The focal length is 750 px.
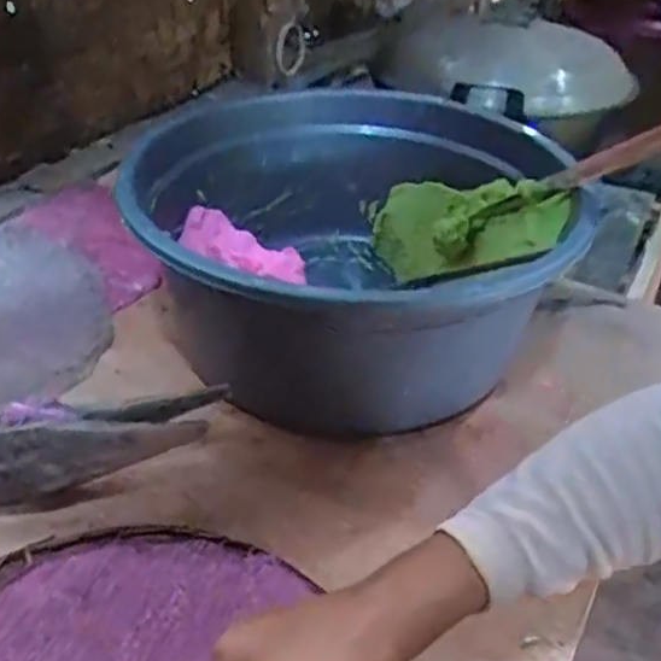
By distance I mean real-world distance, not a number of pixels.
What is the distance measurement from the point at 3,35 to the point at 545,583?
97.4cm

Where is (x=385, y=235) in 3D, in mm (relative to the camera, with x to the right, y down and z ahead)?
(62, -106, 840)

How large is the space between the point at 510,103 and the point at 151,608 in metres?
0.860

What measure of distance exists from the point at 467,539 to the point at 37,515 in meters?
0.356

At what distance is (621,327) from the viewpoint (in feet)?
2.580

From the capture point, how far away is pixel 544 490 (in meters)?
0.340

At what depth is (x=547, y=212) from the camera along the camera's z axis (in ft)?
2.237

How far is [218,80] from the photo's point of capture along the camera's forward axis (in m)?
1.370

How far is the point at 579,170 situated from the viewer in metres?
0.653

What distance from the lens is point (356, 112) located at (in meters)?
0.819

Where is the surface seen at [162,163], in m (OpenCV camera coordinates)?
(-0.166, -0.164, 0.734)

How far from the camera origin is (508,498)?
0.345m

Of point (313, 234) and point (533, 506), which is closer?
point (533, 506)

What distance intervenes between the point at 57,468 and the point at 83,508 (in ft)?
0.189

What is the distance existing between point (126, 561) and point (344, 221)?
1.662ft

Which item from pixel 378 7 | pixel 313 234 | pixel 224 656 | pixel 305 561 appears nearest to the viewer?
pixel 224 656

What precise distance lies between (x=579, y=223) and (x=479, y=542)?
37.2 cm

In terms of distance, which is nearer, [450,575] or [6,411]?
[450,575]

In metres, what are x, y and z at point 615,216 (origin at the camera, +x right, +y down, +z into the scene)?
(0.574, -0.229, 1.512)

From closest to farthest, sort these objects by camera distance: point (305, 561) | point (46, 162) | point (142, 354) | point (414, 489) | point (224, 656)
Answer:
point (224, 656) → point (305, 561) → point (414, 489) → point (142, 354) → point (46, 162)

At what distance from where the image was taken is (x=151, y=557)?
511mm

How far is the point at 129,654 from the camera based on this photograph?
45.9 centimetres

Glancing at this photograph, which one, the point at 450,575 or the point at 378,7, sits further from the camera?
the point at 378,7
